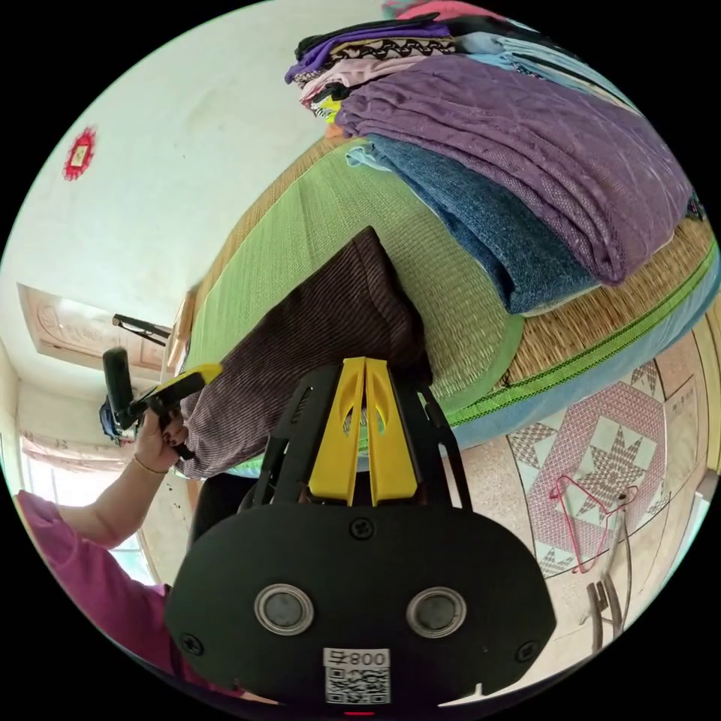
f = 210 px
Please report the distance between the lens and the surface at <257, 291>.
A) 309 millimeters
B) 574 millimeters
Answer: B
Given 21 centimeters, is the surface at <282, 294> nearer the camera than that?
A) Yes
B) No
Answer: B
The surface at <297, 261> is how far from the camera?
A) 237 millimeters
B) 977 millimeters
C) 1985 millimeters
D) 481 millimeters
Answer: D
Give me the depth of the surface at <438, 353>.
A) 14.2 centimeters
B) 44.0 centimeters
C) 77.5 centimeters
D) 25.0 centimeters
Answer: D
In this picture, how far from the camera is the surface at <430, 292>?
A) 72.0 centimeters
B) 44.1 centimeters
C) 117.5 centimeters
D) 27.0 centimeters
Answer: D
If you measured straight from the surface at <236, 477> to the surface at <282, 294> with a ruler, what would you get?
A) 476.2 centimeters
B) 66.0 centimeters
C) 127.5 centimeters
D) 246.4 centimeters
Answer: B
